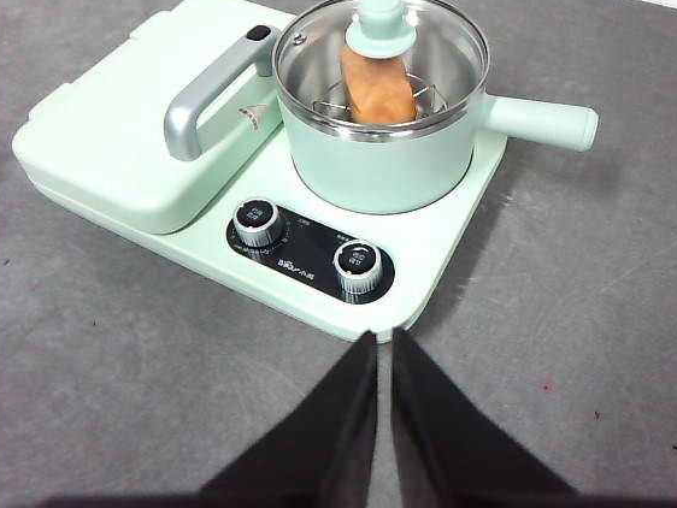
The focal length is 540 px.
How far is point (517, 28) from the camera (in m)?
0.65
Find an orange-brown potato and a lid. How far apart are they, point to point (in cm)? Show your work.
Orange-brown potato: pixel (378, 89), depth ≈ 38.8 cm
Lid: pixel (89, 146), depth ≈ 42.0 cm
Gap in the image plane ≈ 22.5 cm
Depth gap = 42.0 - 38.8 = 3.2 cm
Straight-line distance = sqrt(gap in the image plane^2 + depth gap^2) = sqrt(22.5^2 + 3.2^2) = 22.7 cm
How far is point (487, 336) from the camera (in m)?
0.41
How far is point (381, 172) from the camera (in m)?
0.38
